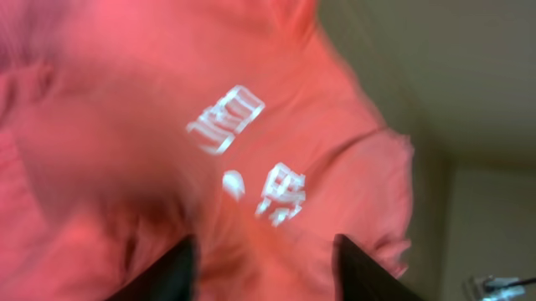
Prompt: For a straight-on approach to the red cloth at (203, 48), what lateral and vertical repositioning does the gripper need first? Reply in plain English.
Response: 5.4 cm to the left and 4.9 cm up, roughly.

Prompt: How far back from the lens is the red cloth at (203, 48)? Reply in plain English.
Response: The red cloth at (203, 48) sits about 22.9 cm away.

